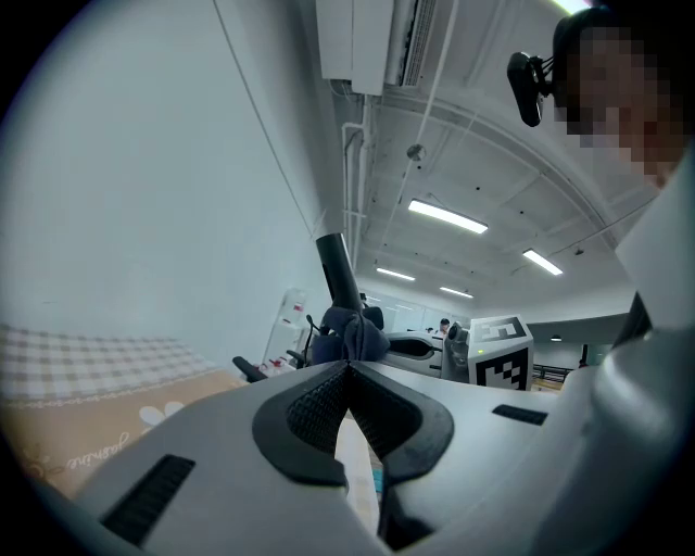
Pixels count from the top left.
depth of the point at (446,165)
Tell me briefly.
Relative to the camera, the point at (446,165) sits at a depth of 2.01 m.
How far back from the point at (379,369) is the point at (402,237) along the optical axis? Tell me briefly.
In this image, the point at (402,237) is behind the point at (379,369) by roughly 4.36 m.
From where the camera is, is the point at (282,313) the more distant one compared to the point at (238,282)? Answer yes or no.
yes
